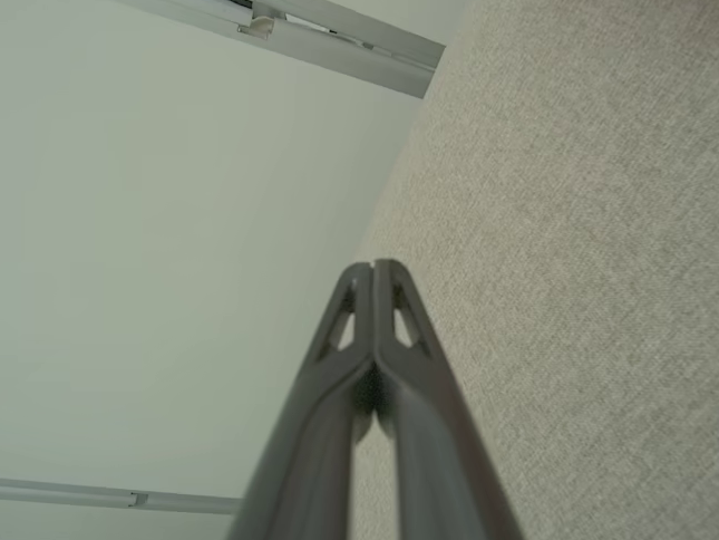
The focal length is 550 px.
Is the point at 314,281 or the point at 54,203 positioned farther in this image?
the point at 314,281

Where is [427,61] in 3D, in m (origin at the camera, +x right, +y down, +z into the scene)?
(0.088, -0.267, 0.691)

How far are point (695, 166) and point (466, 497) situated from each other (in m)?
0.145

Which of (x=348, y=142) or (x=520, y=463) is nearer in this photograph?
(x=520, y=463)

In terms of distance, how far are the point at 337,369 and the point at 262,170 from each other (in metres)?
0.700

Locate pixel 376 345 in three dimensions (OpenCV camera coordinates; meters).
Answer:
(0.003, 0.011, 0.083)

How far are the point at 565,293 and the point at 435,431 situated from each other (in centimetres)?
15.0

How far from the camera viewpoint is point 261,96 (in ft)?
2.259

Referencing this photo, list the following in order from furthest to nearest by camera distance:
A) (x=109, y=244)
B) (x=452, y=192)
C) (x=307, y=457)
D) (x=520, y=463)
(x=109, y=244) → (x=452, y=192) → (x=520, y=463) → (x=307, y=457)

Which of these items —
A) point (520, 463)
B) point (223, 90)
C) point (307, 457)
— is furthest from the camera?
point (223, 90)

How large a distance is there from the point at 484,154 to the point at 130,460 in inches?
40.86

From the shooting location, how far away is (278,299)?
89.1 cm

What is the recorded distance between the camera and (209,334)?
2.998 feet

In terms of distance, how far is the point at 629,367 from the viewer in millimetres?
172

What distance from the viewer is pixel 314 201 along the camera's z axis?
789mm

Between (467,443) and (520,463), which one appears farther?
(520,463)

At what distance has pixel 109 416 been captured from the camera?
3.266ft

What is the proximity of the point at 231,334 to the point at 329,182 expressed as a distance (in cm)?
32.2

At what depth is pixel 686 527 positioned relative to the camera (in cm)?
14.9

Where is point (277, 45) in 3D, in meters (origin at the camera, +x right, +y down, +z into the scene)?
(-0.100, -0.274, 0.653)

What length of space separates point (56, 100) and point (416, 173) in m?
0.518

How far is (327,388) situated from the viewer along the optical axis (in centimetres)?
7.5

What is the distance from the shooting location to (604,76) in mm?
204
